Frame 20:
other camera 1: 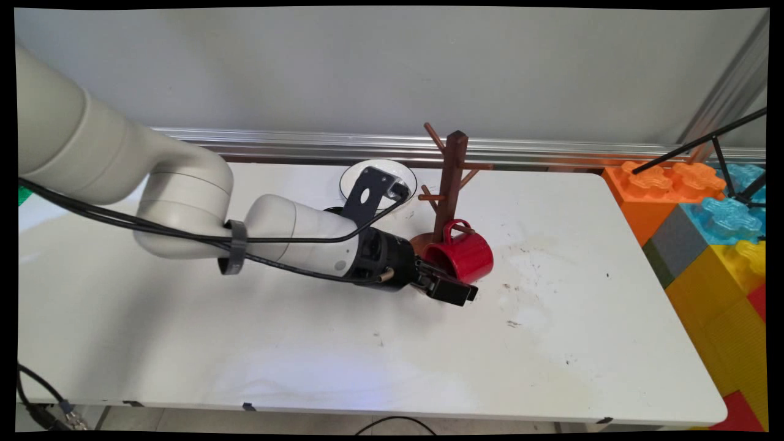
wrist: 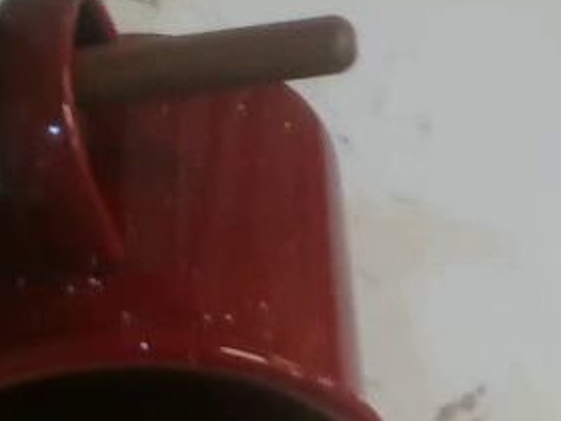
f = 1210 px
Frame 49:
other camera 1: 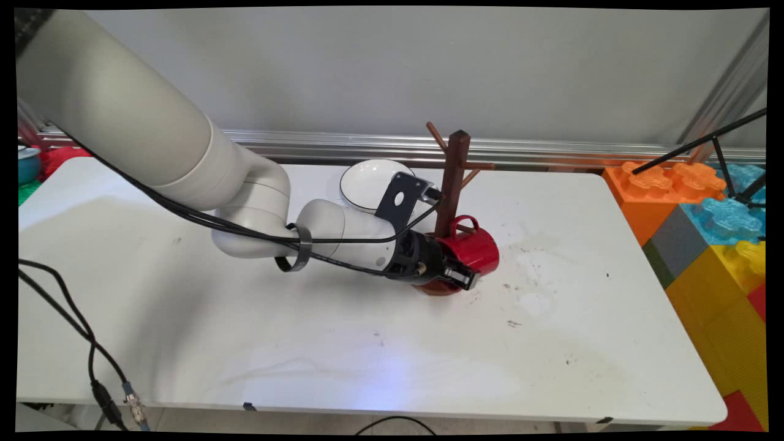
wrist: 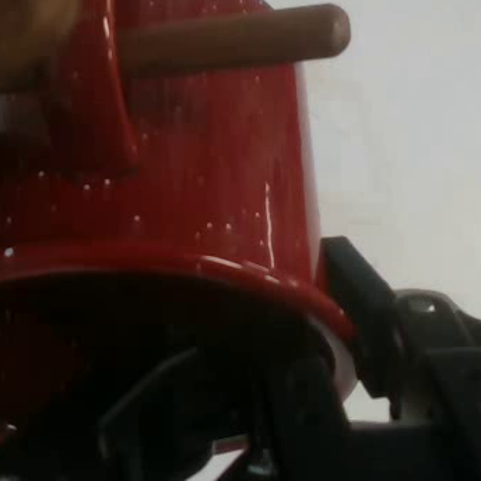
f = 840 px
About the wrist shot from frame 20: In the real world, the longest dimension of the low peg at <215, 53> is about 1.8 inches.
